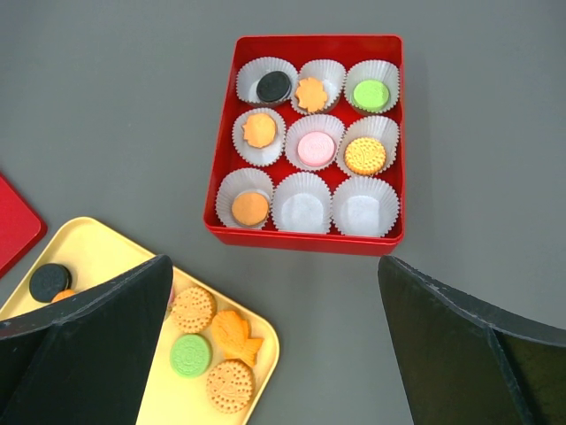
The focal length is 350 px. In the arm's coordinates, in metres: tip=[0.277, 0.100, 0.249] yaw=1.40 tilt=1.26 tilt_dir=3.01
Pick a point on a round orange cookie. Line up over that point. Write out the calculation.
Round orange cookie: at (250, 205)
Spot straight below the gripper: (305, 317)
Gap right in the picture ≈ -0.060 m
Gap up in the picture ≈ 0.123 m
Picture right, in the arm's axes = (cos(yaw), sin(yaw)) = (cos(1.40), sin(1.40)) = (0.170, 0.985)
Picture up, in the arm's axes = (-sin(yaw), cos(yaw)) = (-0.985, 0.170)
Move = gap right × picture right + gap up × picture up = -0.060 × (0.170, 0.985) + 0.123 × (-0.985, 0.170) = (-0.131, -0.038) m
Target = tip + move = (0.277, 0.100) + (-0.131, -0.038) = (0.146, 0.062) m
Distance to move = √((-0.131)² + (-0.038)²) = 0.136 m
Lined up to begin with (within 0.02 m)? 0.136 ≥ 0.02, so no
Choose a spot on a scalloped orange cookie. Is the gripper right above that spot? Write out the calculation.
Scalloped orange cookie: at (193, 310)
Spot straight below the gripper: (305, 317)
Gap right in the picture ≈ -0.119 m
Gap up in the picture ≈ 0.007 m
Picture right, in the arm's axes = (cos(yaw), sin(yaw)) = (cos(1.40), sin(1.40)) = (0.170, 0.985)
Picture up, in the arm's axes = (-sin(yaw), cos(yaw)) = (-0.985, 0.170)
Move = gap right × picture right + gap up × picture up = -0.119 × (0.170, 0.985) + 0.007 × (-0.985, 0.170) = (-0.027, -0.116) m
Target = tip + move = (0.277, 0.100) + (-0.027, -0.116) = (0.250, -0.016) m
Distance to move = √((-0.027)² + (-0.116)²) = 0.119 m
Lined up (within 0.02 m)? 0.119 ≥ 0.02, so no
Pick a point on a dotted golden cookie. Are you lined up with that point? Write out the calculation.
Dotted golden cookie: at (364, 157)
Spot straight below the gripper: (305, 317)
Gap right in the picture ≈ 0.073 m
Gap up in the picture ≈ 0.174 m
Picture right, in the arm's axes = (cos(yaw), sin(yaw)) = (cos(1.40), sin(1.40)) = (0.170, 0.985)
Picture up, in the arm's axes = (-sin(yaw), cos(yaw)) = (-0.985, 0.170)
Move = gap right × picture right + gap up × picture up = 0.073 × (0.170, 0.985) + 0.174 × (-0.985, 0.170) = (-0.159, 0.101) m
Target = tip + move = (0.277, 0.100) + (-0.159, 0.101) = (0.118, 0.201) m
Distance to move = √((-0.159)² + 0.101²) = 0.188 m
Lined up (within 0.02 m)? 0.188 ≥ 0.02, so no
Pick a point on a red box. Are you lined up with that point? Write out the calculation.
Red box: at (297, 49)
Spot straight below the gripper: (305, 317)
Gap right in the picture ≈ 0.001 m
Gap up in the picture ≈ 0.319 m
Picture right, in the arm's axes = (cos(yaw), sin(yaw)) = (cos(1.40), sin(1.40)) = (0.170, 0.985)
Picture up, in the arm's axes = (-sin(yaw), cos(yaw)) = (-0.985, 0.170)
Move = gap right × picture right + gap up × picture up = 0.001 × (0.170, 0.985) + 0.319 × (-0.985, 0.170) = (-0.314, 0.055) m
Target = tip + move = (0.277, 0.100) + (-0.314, 0.055) = (-0.037, 0.155) m
Distance to move = √((-0.314)² + 0.055²) = 0.319 m
Lined up (within 0.02 m)? 0.319 ≥ 0.02, so no
